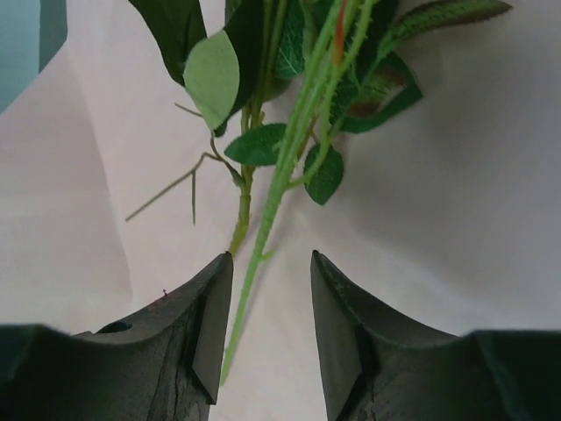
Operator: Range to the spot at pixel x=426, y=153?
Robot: 128 mm.
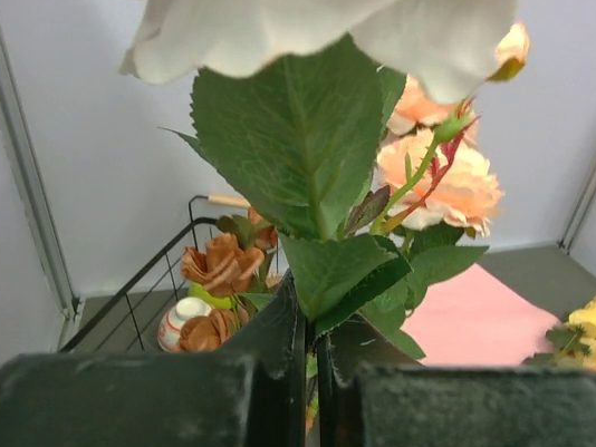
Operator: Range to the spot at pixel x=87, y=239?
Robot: 834 mm.
